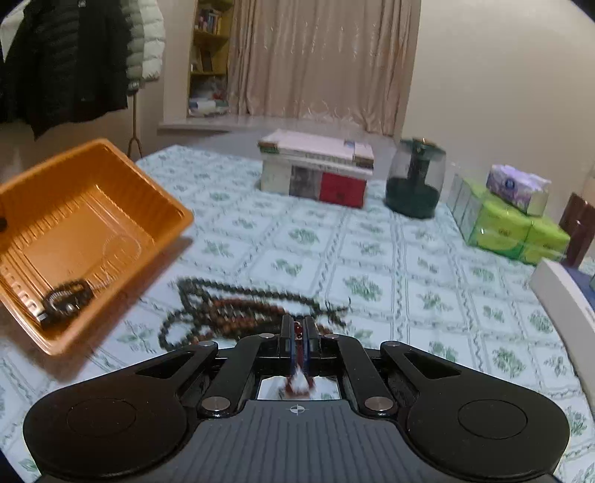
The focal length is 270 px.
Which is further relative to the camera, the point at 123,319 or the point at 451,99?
the point at 451,99

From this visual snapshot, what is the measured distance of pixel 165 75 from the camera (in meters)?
1.35

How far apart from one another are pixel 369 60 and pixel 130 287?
2.12 m

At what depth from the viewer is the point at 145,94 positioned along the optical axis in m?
1.32

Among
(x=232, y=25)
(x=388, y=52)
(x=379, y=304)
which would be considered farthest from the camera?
(x=232, y=25)

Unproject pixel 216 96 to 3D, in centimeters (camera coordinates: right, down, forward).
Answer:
(-65.6, -130.4, 191.3)

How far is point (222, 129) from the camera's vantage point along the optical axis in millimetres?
1471

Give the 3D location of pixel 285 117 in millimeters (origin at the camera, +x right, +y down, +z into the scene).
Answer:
(-97, -1069, 1950)

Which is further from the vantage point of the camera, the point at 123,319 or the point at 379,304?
the point at 379,304

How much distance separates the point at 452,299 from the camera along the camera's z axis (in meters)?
0.33

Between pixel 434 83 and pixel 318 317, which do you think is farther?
pixel 434 83

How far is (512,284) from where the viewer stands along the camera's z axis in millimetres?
365

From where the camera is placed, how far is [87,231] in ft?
0.97

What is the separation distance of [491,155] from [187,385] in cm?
157.5

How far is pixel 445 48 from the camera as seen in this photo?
3.014 feet

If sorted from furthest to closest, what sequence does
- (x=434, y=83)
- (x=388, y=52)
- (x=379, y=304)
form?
(x=388, y=52), (x=434, y=83), (x=379, y=304)

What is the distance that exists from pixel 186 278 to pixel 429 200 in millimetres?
490

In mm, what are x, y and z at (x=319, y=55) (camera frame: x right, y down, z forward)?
(161, -1521, 1697)

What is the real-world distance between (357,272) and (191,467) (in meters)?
0.35

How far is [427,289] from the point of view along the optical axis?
34.9 centimetres

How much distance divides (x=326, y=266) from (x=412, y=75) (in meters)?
1.24

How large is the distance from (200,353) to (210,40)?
8.312 ft

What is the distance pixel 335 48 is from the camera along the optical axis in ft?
5.38
